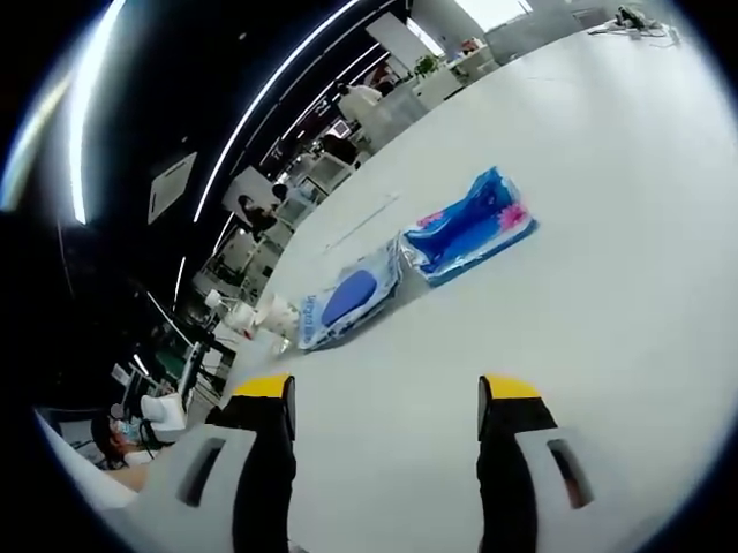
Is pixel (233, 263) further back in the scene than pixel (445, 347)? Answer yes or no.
Yes.
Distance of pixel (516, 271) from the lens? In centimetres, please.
18.0
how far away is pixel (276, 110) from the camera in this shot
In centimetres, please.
427.7
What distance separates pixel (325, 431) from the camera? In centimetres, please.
21.8
